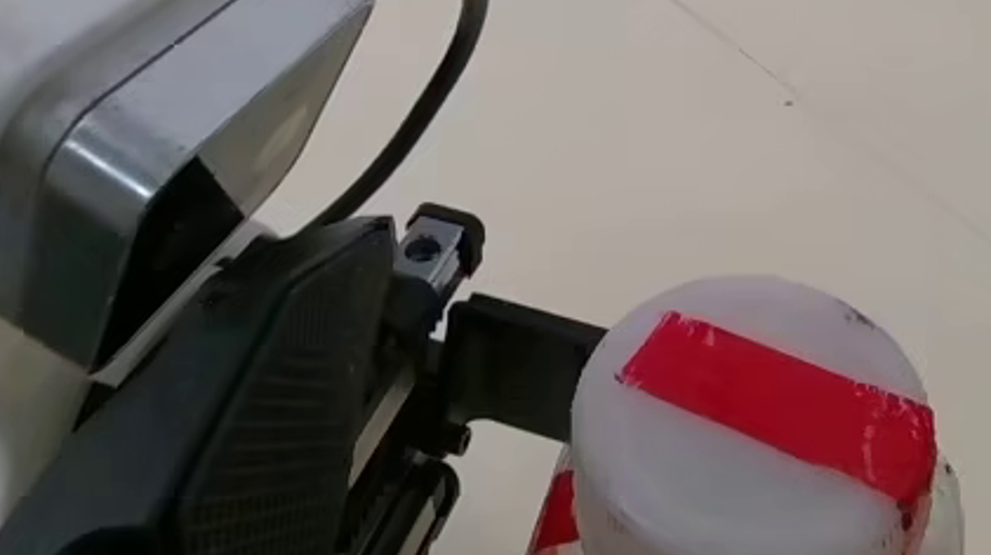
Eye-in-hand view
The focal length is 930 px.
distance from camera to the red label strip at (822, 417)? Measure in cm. about 9.0 cm
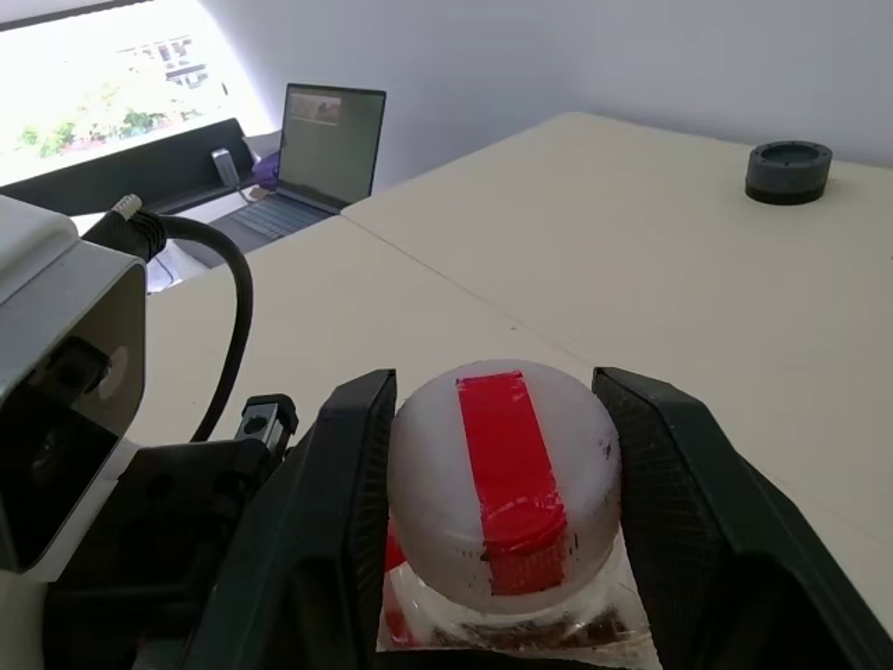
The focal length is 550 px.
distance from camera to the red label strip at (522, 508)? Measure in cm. about 7.4 cm
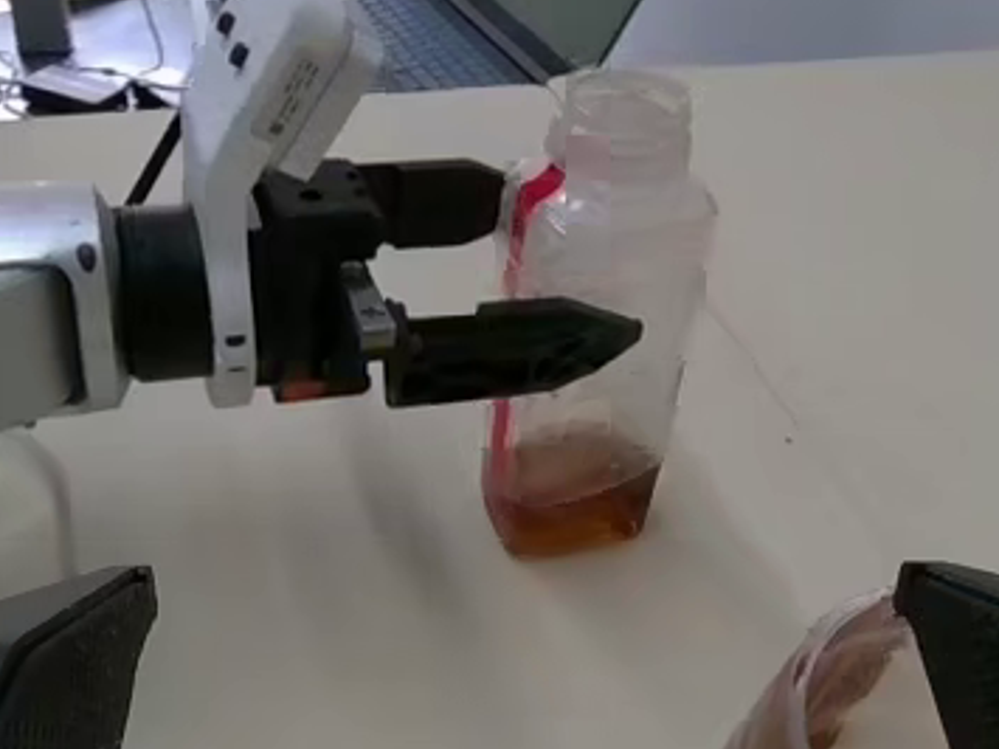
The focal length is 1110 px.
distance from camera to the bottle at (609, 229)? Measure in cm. about 29.9 cm
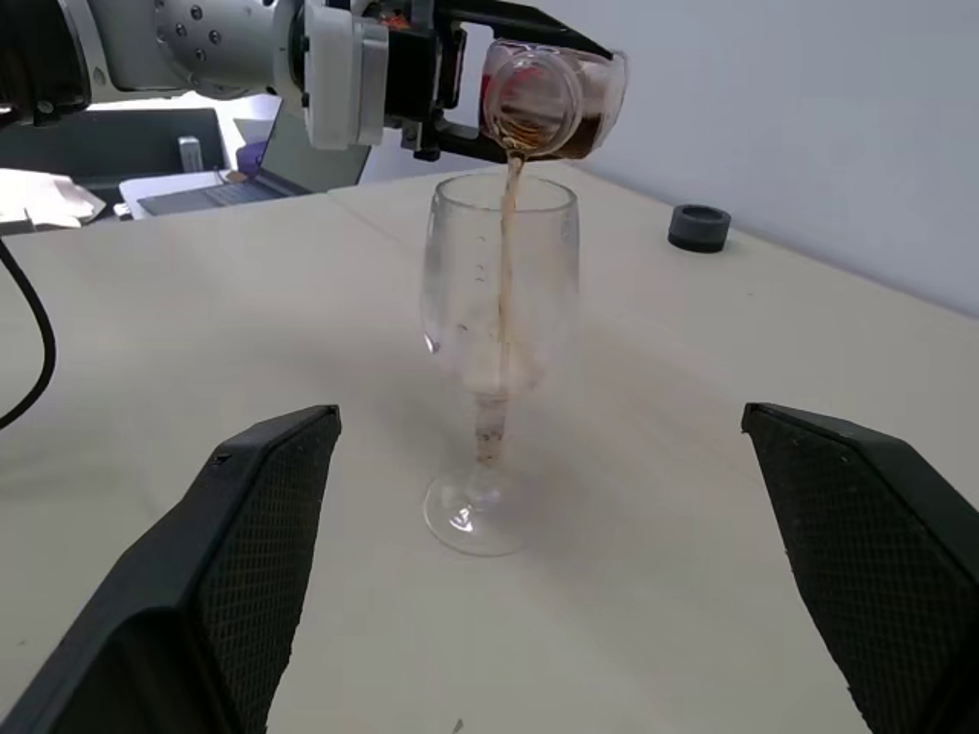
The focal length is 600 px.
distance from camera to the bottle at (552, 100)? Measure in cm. about 24.8 cm
